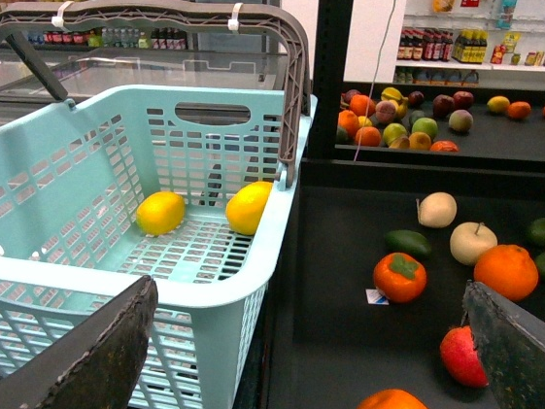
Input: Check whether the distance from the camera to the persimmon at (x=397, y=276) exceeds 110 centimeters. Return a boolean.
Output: false
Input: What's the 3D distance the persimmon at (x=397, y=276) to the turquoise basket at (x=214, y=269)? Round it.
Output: 32 centimeters
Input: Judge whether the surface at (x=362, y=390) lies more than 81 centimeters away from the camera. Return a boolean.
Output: false
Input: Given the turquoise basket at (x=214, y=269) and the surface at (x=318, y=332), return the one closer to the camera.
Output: the turquoise basket at (x=214, y=269)
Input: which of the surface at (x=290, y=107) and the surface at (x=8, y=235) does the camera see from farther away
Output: the surface at (x=8, y=235)
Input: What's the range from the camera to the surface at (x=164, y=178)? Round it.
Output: 58 centimeters
